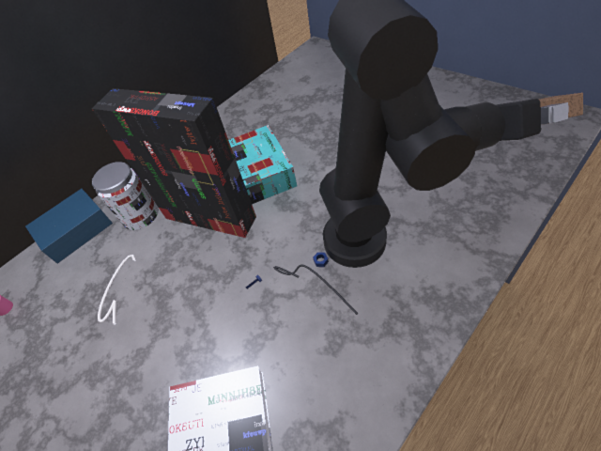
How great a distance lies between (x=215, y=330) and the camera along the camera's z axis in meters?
0.667

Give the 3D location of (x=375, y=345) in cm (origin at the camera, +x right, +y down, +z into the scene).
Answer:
(12.2, 19.6, 61.6)

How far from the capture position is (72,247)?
0.820 metres

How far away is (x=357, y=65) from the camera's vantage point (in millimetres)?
399

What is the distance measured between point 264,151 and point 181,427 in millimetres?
568

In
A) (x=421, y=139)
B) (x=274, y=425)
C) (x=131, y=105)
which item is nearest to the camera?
(x=421, y=139)

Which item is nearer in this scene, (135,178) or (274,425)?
(274,425)

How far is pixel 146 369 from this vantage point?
0.639 metres

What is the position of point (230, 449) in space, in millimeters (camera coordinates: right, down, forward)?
(-99, 316, 520)

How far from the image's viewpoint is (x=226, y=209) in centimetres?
71.7

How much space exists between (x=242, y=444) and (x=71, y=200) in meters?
0.676

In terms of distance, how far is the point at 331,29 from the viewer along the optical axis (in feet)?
1.484

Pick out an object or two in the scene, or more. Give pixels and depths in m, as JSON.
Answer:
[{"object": "jar", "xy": [125, 195], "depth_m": 0.758}, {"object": "box", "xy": [180, 157], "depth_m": 0.634}]

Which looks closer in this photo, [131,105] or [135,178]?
[131,105]

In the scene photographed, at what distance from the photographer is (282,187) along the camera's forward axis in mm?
840

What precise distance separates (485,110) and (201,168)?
44.8 centimetres

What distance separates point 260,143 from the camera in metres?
0.871

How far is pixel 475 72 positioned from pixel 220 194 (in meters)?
0.772
